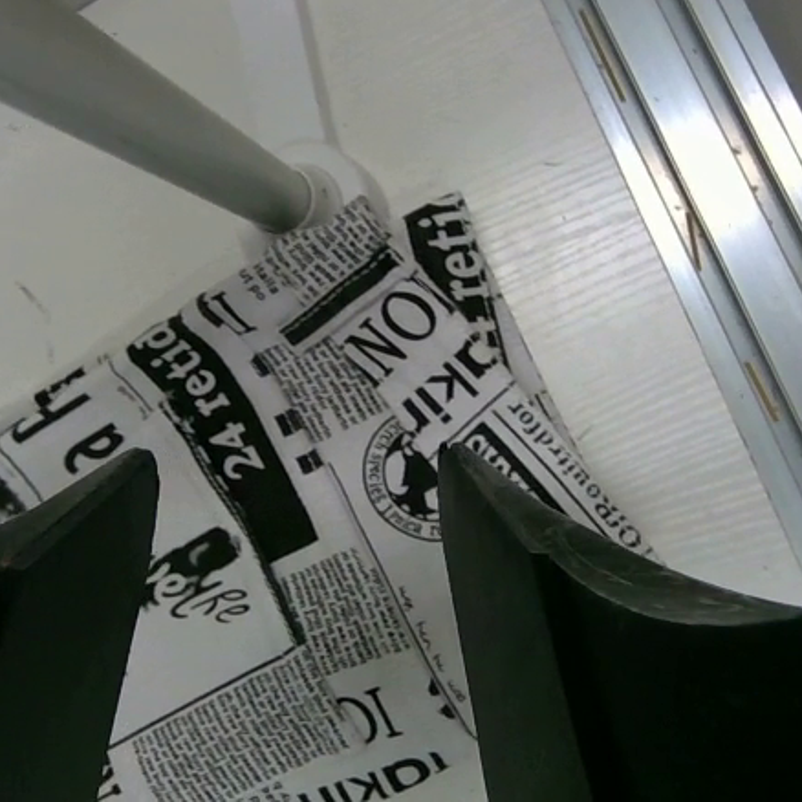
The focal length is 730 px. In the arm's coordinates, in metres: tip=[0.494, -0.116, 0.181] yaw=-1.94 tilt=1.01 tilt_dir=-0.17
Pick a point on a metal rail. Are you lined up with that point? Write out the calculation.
Metal rail: at (720, 200)
Where the gripper would land if lowered vertically: (406, 454)
Error right in the image ≈ 0.113 m
Error up in the image ≈ 0.092 m
Image right, in the arm's axes = (cos(yaw), sin(yaw)) = (cos(-1.94), sin(-1.94)) = (-0.361, -0.933)
Image up, in the arm's axes = (-sin(yaw), cos(yaw)) = (0.933, -0.361)
Move = error right × image right + error up × image up = 0.113 × (-0.361, -0.933) + 0.092 × (0.933, -0.361) = (0.045, -0.139) m
Goal = tip + move = (0.494, -0.116) + (0.045, -0.139) = (0.539, -0.255) m
Distance to move = √(0.045² + (-0.139)²) = 0.146 m
Lined up (within 0.02 m)? 0.146 ≥ 0.02, so no
